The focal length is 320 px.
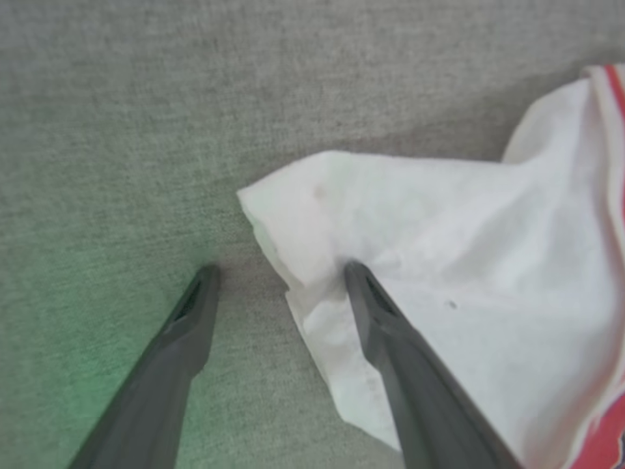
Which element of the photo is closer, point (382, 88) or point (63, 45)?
point (63, 45)

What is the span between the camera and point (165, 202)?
0.280ft

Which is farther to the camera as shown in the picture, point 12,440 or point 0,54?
point 12,440

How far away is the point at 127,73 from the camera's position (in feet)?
0.248

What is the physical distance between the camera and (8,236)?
0.077 meters

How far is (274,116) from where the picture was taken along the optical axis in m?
0.088

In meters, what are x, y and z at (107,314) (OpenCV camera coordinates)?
(-0.059, 0.023, 0.088)

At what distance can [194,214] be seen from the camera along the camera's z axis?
0.290 ft

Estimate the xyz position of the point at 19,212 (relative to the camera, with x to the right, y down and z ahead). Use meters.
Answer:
(-0.076, -0.006, 0.076)

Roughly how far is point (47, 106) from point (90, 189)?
0.023 m

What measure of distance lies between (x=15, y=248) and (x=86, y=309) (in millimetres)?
25

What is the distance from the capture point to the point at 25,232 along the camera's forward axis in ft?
0.254

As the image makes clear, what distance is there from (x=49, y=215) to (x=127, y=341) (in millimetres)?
42

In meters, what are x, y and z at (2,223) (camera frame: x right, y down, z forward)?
(-0.081, -0.003, 0.075)

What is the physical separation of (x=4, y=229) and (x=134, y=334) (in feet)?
0.146

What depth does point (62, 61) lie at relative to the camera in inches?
2.78

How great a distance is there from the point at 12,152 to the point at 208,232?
53 millimetres

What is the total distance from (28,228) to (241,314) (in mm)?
63

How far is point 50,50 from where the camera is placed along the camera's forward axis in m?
0.070

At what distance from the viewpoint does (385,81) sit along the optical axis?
93 millimetres
